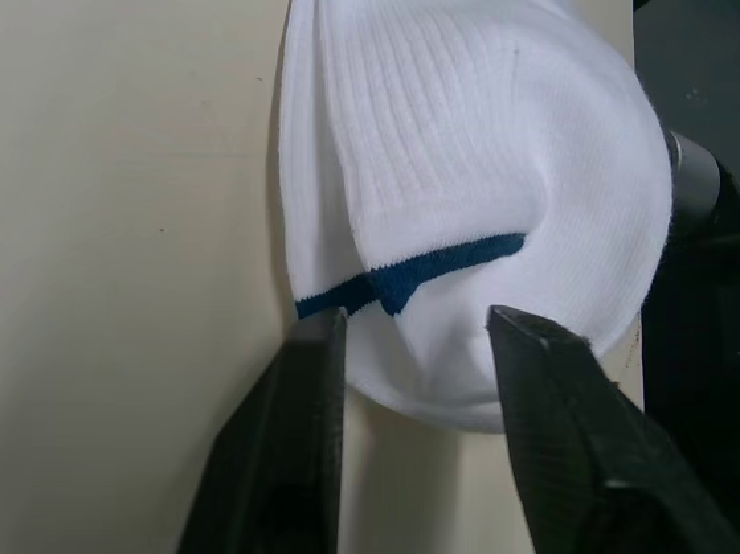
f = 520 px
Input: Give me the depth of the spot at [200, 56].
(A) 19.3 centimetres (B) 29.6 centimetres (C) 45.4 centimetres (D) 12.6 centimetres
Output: D
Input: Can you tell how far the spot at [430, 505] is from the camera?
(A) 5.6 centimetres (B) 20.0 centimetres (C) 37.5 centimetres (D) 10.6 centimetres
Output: D
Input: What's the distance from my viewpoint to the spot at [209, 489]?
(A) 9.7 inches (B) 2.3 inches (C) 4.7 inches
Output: B
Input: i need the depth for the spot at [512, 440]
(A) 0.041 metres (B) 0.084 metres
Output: B
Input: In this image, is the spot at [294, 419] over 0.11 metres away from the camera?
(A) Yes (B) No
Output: B
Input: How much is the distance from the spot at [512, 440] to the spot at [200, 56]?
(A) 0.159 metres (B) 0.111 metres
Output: B
